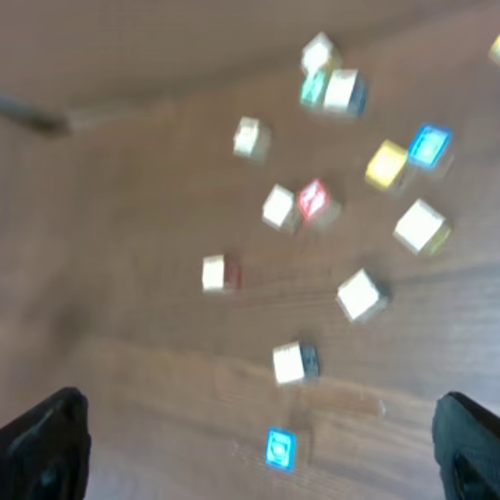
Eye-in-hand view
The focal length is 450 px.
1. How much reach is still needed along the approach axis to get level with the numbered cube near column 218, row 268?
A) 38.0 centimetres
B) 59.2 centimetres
A)
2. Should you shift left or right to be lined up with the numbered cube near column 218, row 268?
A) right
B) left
B)
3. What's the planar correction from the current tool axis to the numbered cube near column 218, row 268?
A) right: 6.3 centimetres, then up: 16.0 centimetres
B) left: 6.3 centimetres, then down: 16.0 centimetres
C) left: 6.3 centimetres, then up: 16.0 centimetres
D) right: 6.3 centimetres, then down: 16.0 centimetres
B)
